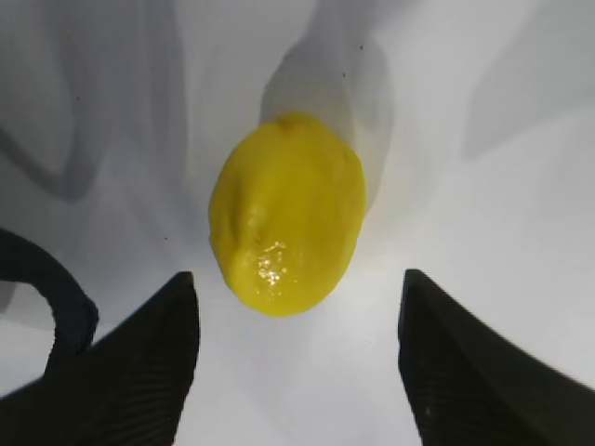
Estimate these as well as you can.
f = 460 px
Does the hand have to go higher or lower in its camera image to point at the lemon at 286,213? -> up
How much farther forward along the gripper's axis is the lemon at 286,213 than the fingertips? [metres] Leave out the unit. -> 0.025
